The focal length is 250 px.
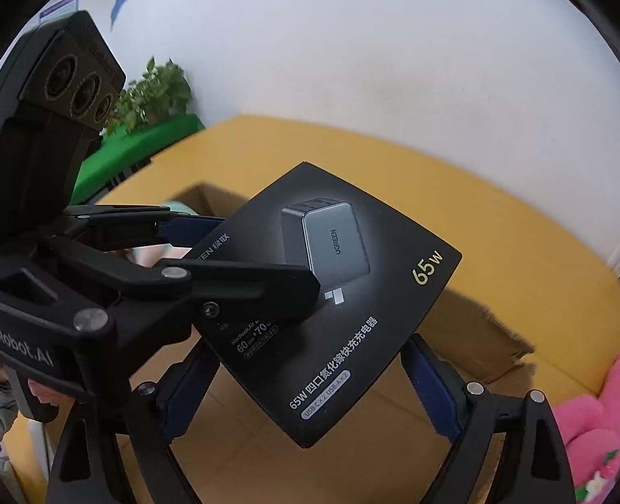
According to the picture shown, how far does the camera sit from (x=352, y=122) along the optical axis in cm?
60.1

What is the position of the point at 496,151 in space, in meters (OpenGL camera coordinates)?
(0.412, 0.230, -0.403)

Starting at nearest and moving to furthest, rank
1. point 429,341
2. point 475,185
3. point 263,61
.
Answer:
1. point 429,341
2. point 475,185
3. point 263,61

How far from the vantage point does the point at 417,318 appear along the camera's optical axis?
97mm

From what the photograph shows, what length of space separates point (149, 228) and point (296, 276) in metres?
0.088

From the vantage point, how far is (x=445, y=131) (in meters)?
0.460

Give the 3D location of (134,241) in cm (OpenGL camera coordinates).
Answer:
(-9.2, 0.7, -10.8)

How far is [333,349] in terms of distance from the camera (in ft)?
0.302

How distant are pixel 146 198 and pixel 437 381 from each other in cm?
58.4

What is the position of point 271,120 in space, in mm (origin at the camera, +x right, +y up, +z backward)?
(-124, 433, -728)

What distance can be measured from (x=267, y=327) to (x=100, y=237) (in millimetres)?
95

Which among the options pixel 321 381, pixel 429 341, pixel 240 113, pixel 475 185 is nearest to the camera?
pixel 321 381

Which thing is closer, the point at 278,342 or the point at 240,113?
the point at 278,342

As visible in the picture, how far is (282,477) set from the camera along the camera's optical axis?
0.144 m

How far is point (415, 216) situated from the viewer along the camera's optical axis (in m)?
0.371

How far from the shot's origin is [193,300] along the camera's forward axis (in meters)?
0.061

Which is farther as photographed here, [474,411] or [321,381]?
[321,381]

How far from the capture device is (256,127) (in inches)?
27.12

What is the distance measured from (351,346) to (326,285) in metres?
0.028

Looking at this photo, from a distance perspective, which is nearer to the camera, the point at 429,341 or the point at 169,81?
the point at 429,341

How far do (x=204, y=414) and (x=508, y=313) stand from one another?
0.372 metres

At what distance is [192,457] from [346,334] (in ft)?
0.676

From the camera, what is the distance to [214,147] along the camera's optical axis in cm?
60.3
